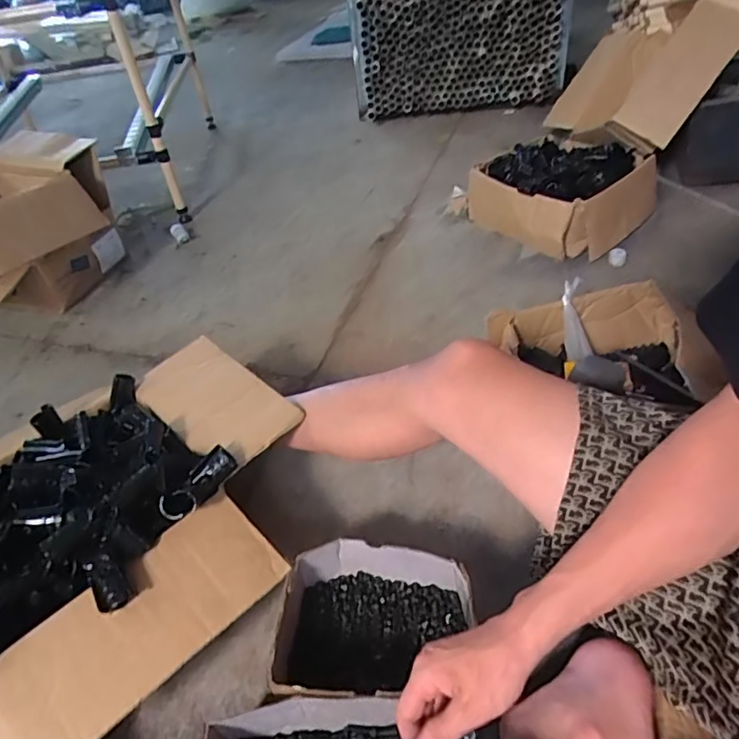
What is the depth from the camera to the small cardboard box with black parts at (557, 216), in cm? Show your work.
Edge pixels: (468, 209), (655, 207)
Real size across the line of sight ~ 44.9 cm
Apparent size = sqrt((655 - 468)**2 + (209 - 207)**2) = 187 px
Focal length ~ 550 px
Depth = focal length * real size / apparent size = 550 * 44.9 / 187 = 132.1 cm
